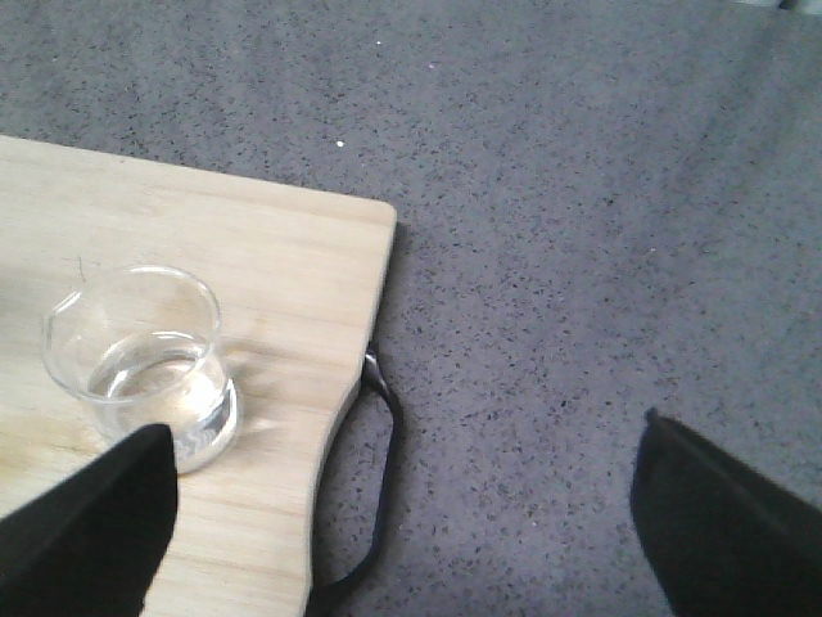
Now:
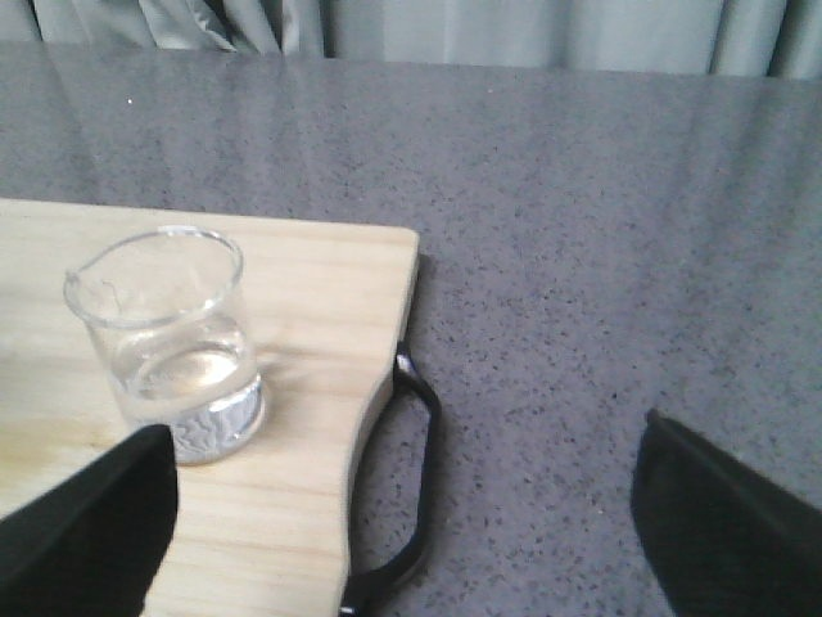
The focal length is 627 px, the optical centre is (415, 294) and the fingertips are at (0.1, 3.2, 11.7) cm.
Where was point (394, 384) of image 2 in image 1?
[361, 386]
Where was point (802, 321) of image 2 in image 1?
[748, 331]
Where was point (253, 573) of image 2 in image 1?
[225, 592]
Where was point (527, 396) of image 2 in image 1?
[484, 399]
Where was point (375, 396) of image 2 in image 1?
[342, 405]
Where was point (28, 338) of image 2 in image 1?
out of view
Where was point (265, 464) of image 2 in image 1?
[236, 479]
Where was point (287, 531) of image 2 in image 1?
[256, 551]
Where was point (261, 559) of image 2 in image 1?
[232, 578]
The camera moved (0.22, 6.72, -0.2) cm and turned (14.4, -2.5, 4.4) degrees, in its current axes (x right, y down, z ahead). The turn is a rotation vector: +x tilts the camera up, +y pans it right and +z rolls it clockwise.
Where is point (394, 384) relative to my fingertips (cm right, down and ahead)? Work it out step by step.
Match in image 1: (361, 386)
Lens distortion: small
With the camera's turn undone = (361, 386) rotated by (-14.4, 2.5, -4.4) degrees = (400, 559)
Disparity in y = 559 − 384 = 175 px
Pixels from centre = 559 − 294 = 265 px
Depth = (focal length × move down − pixels from centre × move ahead) ÷ disparity = (627 × 6.72 − 265 × (-0.2)) ÷ 175 = (4213.44 − (-53)) ÷ 175 = 4266.44 ÷ 175 = 24.4 cm
Right of the camera = (x − centre x) × depth ÷ focal length = (394 − 415) × 24.4 ÷ 627 = -0.8 cm
Down from the camera = (y − centre y) × depth ÷ focal length = (384 − 294) × 24.4 ÷ 627 = 3.5 cm
From the fingertips = (right, down, depth) − fingertips = (-0.8, 3.5, 24.4) − (0.1, 3.2, 11.7) = (-0.9, 0.3, 12.7) cm
Between the fingers? no
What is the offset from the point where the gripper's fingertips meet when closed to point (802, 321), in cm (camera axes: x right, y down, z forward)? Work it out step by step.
Match in image 1: (748, 331)
Lens distortion: small
With the camera's turn undone = (748, 331) rotated by (-14.4, 2.5, -4.4) degrees = (808, 469)
Disparity in y = 469 − 321 = 148 px
Pixels from centre = 469 − 294 = 175 px
Depth = (focal length × move down − pixels from centre × move ahead) ÷ disparity = (627 × 6.72 − 175 × (-0.2)) ÷ 148 = (4213.44 − (-35)) ÷ 148 = 4248.44 ÷ 148 = 28.7 cm
Right of the camera ≈ 17.5 cm
Down from the camera ≈ 1.2 cm
From the fingertips = (right, down, depth) − fingertips = (17.5, 1.2, 28.7) − (0.1, 3.2, 11.7) = (17.4, -2.0, 17.0) cm
Between the fingers? no
